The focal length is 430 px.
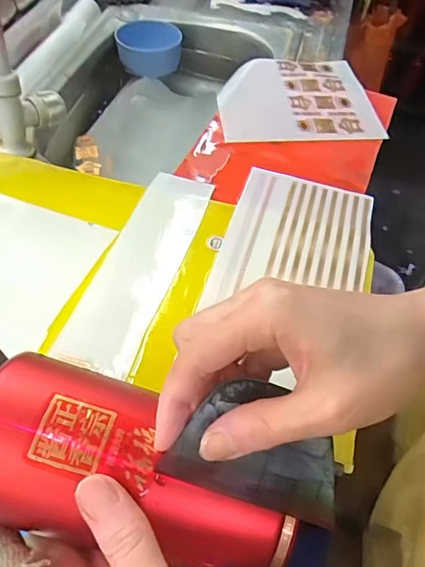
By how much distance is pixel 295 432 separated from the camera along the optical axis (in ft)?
0.617

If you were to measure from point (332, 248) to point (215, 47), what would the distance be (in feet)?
1.794

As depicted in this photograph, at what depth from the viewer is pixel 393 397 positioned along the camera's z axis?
187 mm

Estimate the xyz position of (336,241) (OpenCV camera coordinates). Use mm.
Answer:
(130, -44, 452)

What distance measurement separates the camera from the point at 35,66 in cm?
64.9

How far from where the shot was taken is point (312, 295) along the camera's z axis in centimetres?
19.8

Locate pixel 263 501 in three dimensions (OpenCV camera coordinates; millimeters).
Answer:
(25, 107, 211)

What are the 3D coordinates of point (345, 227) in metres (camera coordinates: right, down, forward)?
(0.142, -0.059, 0.459)

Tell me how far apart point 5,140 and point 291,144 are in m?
0.354

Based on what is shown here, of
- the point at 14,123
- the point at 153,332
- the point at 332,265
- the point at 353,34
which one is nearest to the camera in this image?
the point at 153,332

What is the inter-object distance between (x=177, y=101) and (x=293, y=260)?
453mm

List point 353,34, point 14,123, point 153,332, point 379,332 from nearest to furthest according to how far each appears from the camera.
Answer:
point 379,332 < point 153,332 < point 14,123 < point 353,34

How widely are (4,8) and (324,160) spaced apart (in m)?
0.575

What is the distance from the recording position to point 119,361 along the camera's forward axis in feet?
1.272

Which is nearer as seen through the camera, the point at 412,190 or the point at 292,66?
the point at 292,66

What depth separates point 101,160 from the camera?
0.601m

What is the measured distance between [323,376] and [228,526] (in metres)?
0.099

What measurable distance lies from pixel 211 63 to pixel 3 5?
36.0cm

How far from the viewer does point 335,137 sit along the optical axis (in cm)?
57.1

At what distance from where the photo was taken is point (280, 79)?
65.4 centimetres

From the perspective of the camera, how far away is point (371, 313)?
19.9 cm

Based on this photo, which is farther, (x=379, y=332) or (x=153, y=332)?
(x=153, y=332)

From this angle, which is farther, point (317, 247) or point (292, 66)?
point (292, 66)
